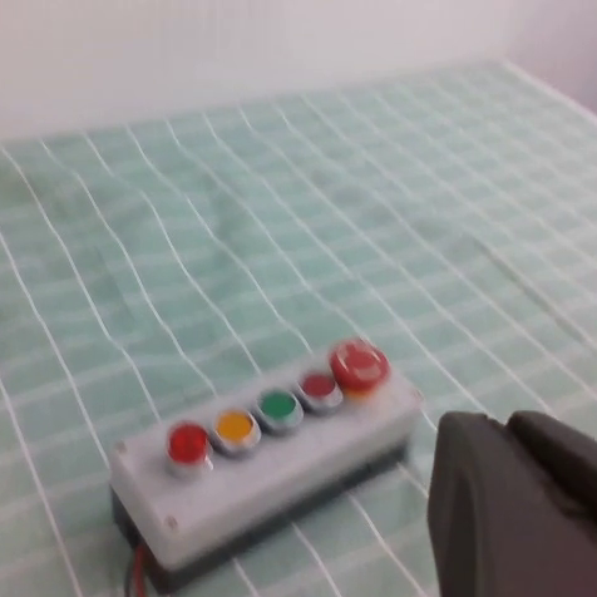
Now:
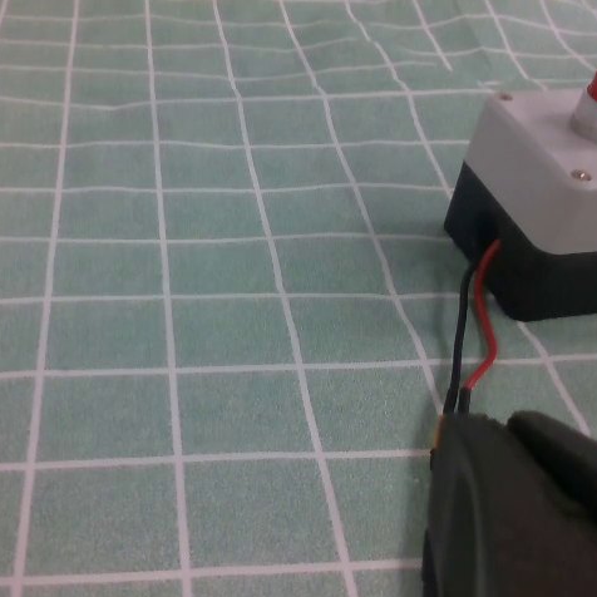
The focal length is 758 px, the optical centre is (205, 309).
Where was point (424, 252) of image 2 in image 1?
[100, 549]
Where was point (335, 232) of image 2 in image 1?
[34, 551]
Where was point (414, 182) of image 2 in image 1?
[87, 475]
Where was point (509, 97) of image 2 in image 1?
[125, 448]
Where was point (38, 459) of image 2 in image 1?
out of view
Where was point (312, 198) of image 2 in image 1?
[13, 519]
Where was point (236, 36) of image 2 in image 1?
out of view
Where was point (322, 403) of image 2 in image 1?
out of view
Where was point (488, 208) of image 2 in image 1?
[131, 522]
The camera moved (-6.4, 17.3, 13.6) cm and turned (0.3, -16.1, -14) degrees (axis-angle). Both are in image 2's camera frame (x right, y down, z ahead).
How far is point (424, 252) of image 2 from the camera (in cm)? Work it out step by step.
Same point in image 1: (100, 549)
Lens distortion: small
With the camera's turn undone = (100, 549) rotated by (-0.3, 16.1, 14) degrees = (257, 545)
Shift in y = 545 - 252 = 293 px
Pixels from centre = 545 - 309 = 236 px
Depth = (focal length · move down - pixels from centre · move ahead) / shift = (758 · 17.3 - 236 · 13.6) / 293 = (13113.4 - 3209.6) / 293 = 9903.8 / 293 = 33.8 cm
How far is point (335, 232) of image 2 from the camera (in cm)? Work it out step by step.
Same point in image 1: (34, 551)
Lens distortion: small
With the camera's turn undone = (34, 551) rotated by (-0.3, 16.1, 14) degrees = (196, 526)
Shift in y = 526 - 232 = 294 px
Pixels from centre = 526 - 309 = 217 px
Depth = (focal length · move down - pixels from centre · move ahead) / shift = (758 · 17.3 - 217 · 13.6) / 294 = (13113.4 - 2951.2) / 294 = 10162.2 / 294 = 34.6 cm
